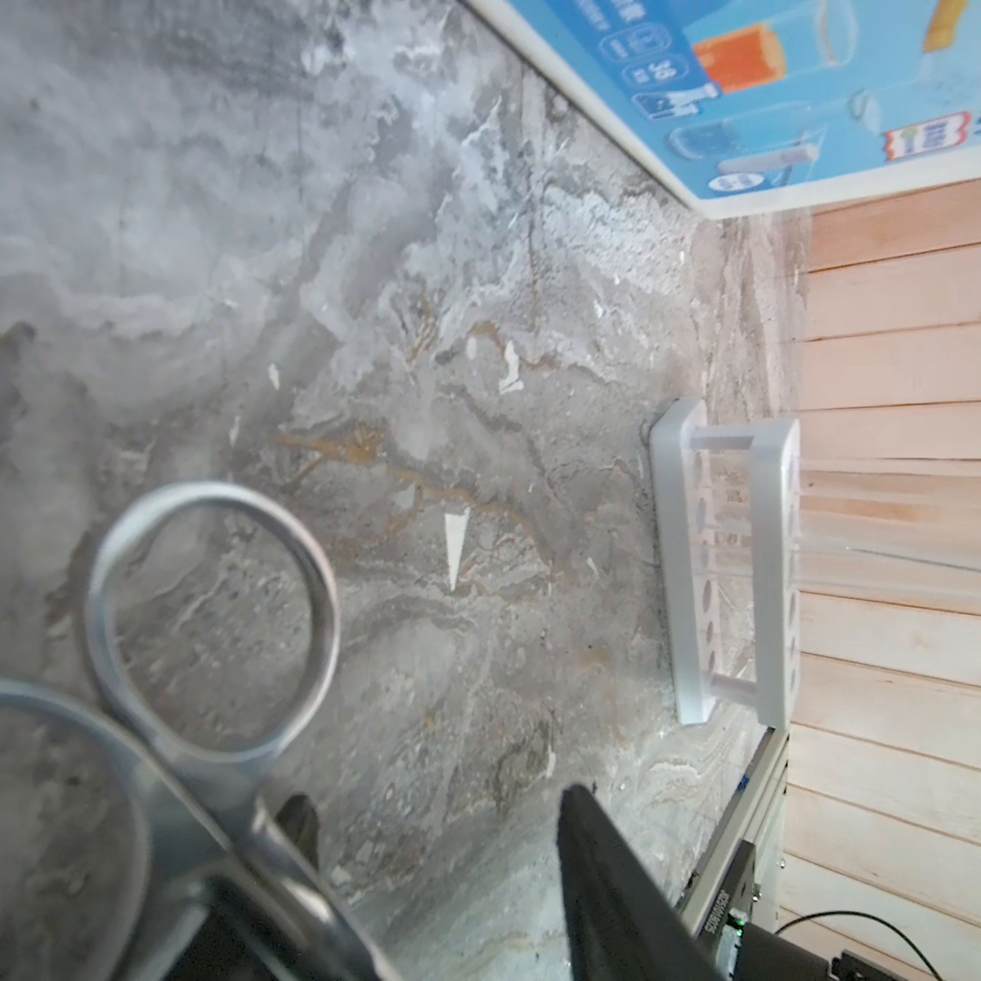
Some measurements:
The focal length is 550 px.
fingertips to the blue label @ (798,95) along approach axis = 10.1 cm
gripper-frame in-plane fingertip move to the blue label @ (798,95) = right by 9.1 cm, up by 11.2 cm
